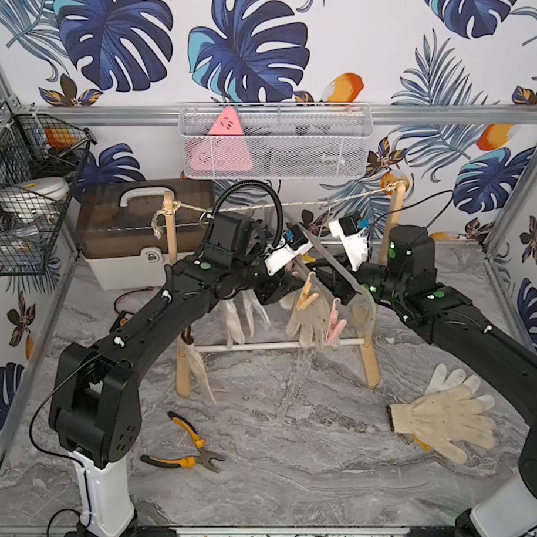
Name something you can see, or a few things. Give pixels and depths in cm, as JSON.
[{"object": "beige glove right side", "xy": [445, 419], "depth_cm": 90.4}, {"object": "yellow handled pliers", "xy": [203, 456], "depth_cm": 85.8}, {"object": "white object in basket", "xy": [35, 198], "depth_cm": 81.1}, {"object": "black wire basket", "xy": [4, 212], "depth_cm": 84.6}]
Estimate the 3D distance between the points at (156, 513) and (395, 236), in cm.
64.7
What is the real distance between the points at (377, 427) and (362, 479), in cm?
11.4
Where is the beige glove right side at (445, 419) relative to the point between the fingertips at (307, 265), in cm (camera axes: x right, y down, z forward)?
29.5, 31.1, 9.6
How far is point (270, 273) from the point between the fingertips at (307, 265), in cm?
8.5
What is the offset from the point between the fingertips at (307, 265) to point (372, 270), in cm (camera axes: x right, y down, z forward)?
9.9, 1.3, -8.7
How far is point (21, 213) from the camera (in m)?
0.847
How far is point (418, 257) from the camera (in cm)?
63.7
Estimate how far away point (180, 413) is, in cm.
92.5
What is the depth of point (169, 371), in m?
0.993
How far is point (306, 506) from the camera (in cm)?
81.6
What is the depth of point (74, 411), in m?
0.513
